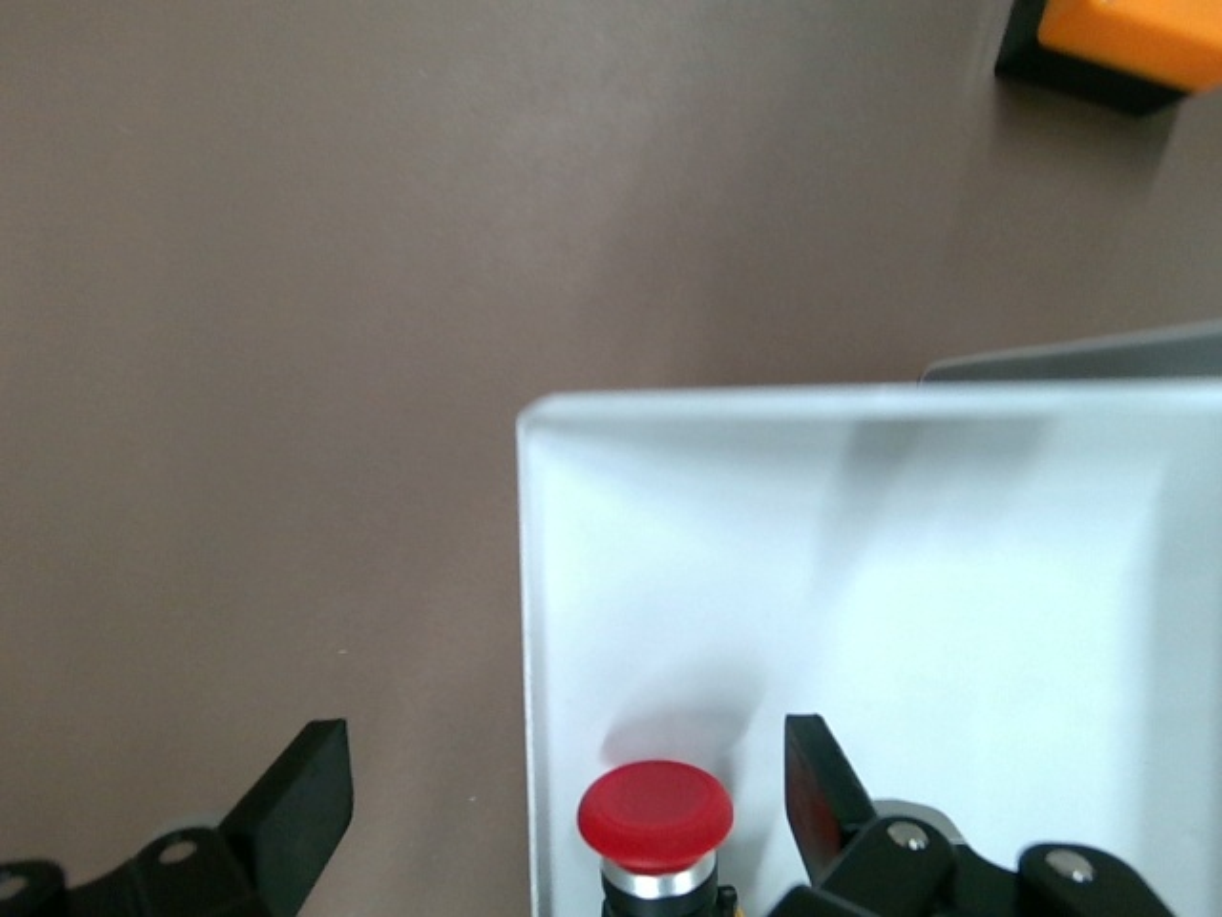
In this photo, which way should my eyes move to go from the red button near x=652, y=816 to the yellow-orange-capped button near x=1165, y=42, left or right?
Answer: right
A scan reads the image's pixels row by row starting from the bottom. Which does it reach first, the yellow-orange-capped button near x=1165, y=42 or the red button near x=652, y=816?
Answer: the red button
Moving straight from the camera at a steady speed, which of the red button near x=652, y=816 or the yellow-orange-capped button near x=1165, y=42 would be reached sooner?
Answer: the red button
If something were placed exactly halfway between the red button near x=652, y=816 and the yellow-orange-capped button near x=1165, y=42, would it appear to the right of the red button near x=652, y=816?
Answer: yes
